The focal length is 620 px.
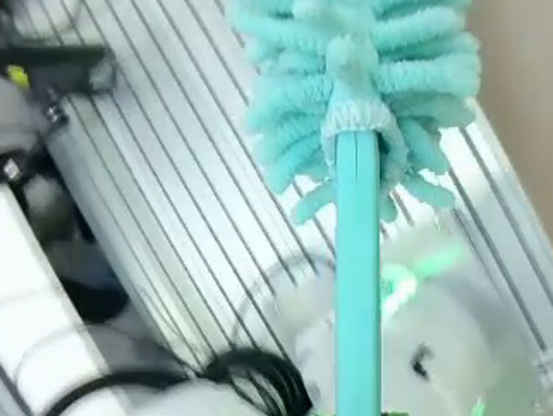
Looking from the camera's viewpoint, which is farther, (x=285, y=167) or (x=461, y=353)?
(x=461, y=353)

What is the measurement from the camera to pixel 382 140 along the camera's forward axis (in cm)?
14.2

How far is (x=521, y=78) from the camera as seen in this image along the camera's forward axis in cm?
39.9

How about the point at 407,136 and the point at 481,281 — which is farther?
the point at 481,281

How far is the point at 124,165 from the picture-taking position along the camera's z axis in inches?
28.96

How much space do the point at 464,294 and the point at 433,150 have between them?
458mm

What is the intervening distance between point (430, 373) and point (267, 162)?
34.7 cm

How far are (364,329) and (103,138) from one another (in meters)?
0.667

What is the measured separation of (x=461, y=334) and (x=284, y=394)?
0.247 meters

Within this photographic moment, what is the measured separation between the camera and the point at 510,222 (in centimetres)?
54.6

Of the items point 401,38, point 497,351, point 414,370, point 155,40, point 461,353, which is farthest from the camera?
point 155,40

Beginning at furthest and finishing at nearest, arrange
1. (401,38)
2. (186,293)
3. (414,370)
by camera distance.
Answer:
1. (186,293)
2. (414,370)
3. (401,38)

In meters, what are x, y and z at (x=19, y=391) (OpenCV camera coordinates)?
(-0.348, 0.237, 0.758)

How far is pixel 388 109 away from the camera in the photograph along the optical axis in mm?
137

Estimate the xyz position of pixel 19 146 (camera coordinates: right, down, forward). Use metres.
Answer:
(-0.316, -0.079, 0.719)

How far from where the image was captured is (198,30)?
655 mm

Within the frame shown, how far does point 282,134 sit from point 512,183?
17.39 inches

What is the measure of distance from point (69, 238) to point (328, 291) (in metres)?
0.348

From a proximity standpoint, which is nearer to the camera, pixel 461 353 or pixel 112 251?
pixel 461 353

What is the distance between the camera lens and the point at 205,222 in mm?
702

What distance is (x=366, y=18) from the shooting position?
14.2 centimetres

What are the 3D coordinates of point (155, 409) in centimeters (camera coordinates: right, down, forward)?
(-6.7, 10.7, 31.8)

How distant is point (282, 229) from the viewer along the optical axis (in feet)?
2.164
